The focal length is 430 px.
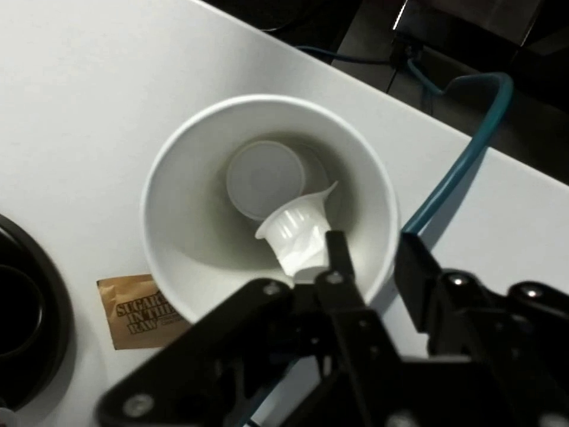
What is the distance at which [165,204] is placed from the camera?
0.549 ft

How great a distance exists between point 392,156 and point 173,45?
143 mm

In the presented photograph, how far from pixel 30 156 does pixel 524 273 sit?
307 millimetres

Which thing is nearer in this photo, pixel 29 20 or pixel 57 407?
pixel 29 20

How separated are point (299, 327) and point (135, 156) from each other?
0.18m

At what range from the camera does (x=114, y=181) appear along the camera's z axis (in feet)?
0.88

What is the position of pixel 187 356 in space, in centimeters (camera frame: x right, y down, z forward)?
(-2.1, 3.1, 9.4)

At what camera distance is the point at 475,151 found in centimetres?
23.5

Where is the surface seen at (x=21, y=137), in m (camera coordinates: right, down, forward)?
(-0.161, -0.047, 0.270)

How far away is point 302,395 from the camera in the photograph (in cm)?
27.6

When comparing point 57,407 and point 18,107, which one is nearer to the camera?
point 18,107

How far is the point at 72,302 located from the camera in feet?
0.93

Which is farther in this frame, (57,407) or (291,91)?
(57,407)

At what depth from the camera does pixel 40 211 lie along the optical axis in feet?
0.90

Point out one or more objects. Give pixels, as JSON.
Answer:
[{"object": "teal cable", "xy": [455, 169]}]

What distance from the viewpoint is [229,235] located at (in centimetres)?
20.9

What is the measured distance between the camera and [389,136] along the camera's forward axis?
250mm

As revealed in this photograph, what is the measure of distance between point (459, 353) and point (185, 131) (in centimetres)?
10.8
